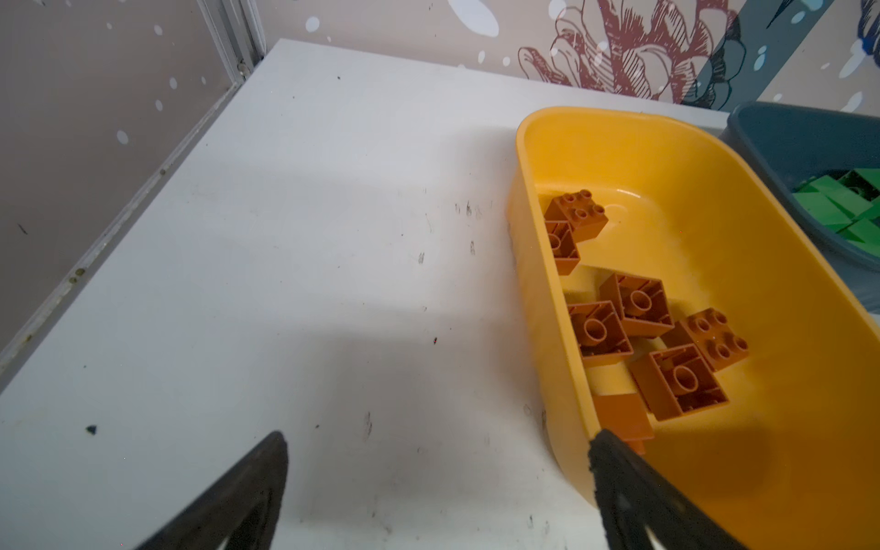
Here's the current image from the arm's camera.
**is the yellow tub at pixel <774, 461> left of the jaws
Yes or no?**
No

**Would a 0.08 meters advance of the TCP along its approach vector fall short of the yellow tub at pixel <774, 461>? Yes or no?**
No

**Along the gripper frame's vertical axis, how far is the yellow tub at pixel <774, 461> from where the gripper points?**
Down by 0.077 meters

